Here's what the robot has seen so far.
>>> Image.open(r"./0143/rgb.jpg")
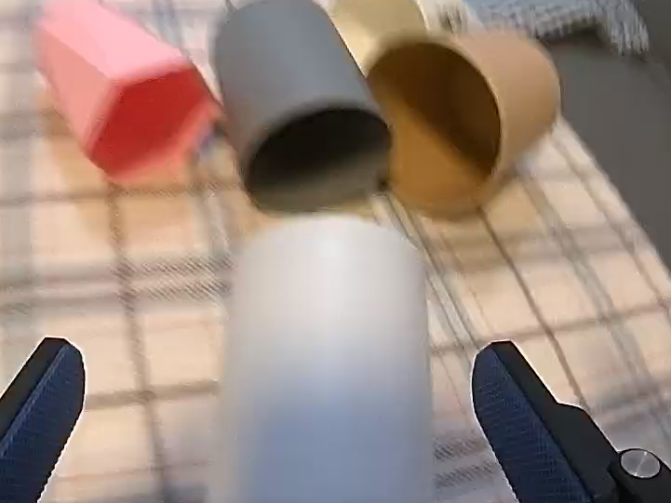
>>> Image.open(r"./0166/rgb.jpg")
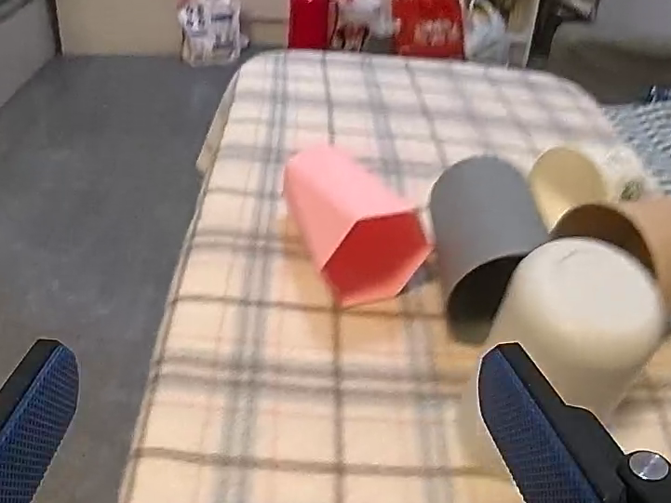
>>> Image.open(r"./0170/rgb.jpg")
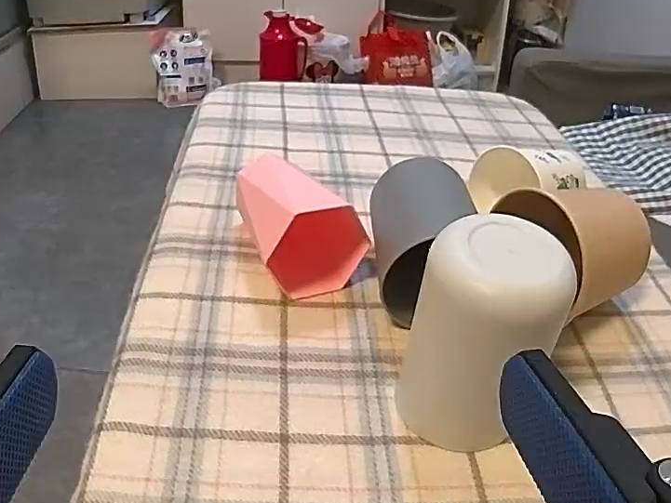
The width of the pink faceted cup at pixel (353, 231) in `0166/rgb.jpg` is 2.4 in.
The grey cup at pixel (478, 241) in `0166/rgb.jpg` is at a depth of 11.0 in.
